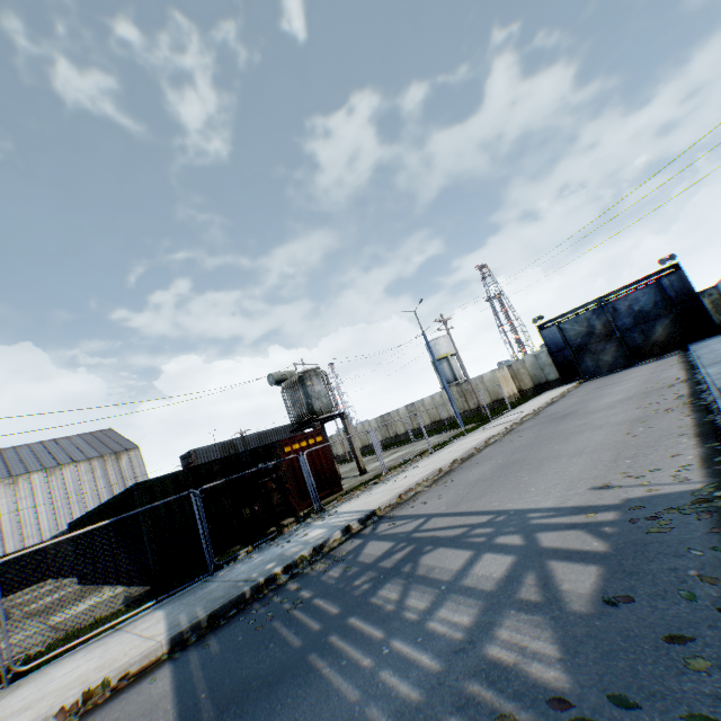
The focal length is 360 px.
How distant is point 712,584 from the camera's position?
9.93ft

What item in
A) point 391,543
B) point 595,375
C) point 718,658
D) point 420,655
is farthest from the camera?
point 595,375

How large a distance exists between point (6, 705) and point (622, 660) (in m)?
8.54

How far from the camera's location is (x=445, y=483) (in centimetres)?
1083

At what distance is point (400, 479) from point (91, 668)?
31.8 feet

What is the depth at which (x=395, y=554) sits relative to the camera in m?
6.45

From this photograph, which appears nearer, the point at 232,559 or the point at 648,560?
the point at 648,560

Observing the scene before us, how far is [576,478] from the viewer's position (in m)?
6.97

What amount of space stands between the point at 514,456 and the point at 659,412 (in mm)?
3935

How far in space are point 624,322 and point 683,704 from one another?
114 feet

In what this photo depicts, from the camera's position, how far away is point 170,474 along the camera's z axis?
464 inches

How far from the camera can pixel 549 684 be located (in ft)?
8.69

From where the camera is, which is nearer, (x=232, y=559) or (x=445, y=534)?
(x=445, y=534)

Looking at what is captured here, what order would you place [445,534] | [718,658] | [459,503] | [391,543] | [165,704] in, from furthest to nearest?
1. [459,503]
2. [391,543]
3. [445,534]
4. [165,704]
5. [718,658]

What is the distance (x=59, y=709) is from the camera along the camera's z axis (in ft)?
16.0

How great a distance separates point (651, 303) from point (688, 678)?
1365 inches

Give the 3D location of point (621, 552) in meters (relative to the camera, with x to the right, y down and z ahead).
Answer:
(2.87, 2.11, 3.97)

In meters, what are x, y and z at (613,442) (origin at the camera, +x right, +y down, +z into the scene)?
(6.00, 1.94, 8.55)

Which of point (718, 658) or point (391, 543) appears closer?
point (718, 658)

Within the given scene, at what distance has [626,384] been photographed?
18.4 m

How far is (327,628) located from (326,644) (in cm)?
41

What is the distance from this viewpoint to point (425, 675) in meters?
3.21

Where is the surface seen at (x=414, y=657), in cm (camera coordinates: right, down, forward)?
(52, 289, 350)
